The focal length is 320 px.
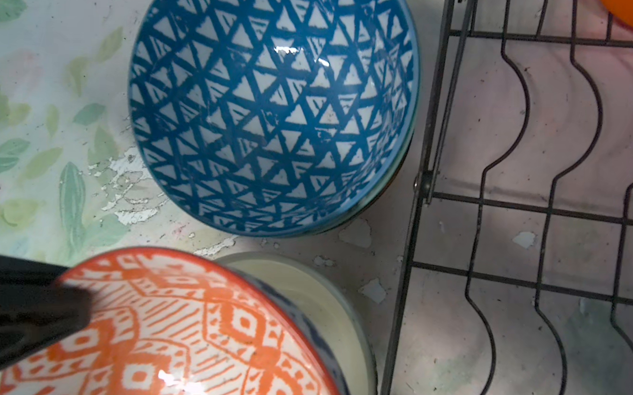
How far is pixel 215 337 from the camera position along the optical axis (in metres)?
0.119

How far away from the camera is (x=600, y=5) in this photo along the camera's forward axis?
18.2cm

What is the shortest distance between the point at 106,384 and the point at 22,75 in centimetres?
28.6

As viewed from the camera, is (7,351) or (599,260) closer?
(7,351)

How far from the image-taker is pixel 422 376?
171mm

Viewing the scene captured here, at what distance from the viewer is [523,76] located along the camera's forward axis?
18.6 centimetres

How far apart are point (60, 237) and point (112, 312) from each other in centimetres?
18.6

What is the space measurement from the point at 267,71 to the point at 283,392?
0.141 meters

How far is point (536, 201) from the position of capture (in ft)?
0.556

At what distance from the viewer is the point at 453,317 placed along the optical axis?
0.173 metres

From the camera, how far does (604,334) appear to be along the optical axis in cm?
14.8

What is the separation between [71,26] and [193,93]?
8.27 inches

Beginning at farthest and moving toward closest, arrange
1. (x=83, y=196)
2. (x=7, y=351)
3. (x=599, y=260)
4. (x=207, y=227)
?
1. (x=83, y=196)
2. (x=207, y=227)
3. (x=599, y=260)
4. (x=7, y=351)

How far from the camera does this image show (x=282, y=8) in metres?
0.164

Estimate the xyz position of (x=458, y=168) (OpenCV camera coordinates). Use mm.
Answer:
(86, -16, 186)

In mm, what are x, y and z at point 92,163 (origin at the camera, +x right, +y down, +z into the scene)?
(-167, -22, 265)

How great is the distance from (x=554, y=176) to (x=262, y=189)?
160 mm

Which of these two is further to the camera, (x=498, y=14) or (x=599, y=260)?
(x=498, y=14)

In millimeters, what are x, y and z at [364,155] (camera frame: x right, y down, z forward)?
(26, -19, 165)

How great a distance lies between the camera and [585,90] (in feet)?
0.570

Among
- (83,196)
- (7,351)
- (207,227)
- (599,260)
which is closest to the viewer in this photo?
(7,351)

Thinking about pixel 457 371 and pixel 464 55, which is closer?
pixel 457 371

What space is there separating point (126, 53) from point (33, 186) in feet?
0.394
